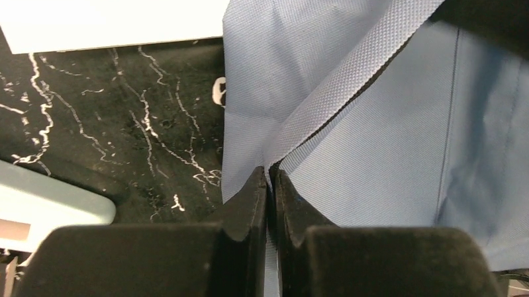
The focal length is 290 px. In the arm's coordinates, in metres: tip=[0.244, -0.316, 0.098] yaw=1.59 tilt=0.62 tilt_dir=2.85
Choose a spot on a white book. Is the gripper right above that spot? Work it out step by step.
White book: at (61, 14)
Going straight down, the gripper lands at: (261, 155)
Offset right in the image ≈ -0.097 m
Offset up in the image ≈ 0.079 m
Image right, in the arm's axes = (cos(yaw), sin(yaw)) = (cos(1.59), sin(1.59)) = (-0.019, 1.000)
Image up, in the arm's axes = (-sin(yaw), cos(yaw)) = (-1.000, -0.019)
Move = offset right × image right + offset up × image up = -0.097 × (-0.019, 1.000) + 0.079 × (-1.000, -0.019) = (-0.077, -0.099) m
New position = tip + move = (0.244, -0.316) + (-0.077, -0.099) = (0.167, -0.415) m
Distance to move = √((-0.077)² + (-0.099)²) = 0.125 m
Lined up (within 0.02 m)? 0.125 ≥ 0.02, so no
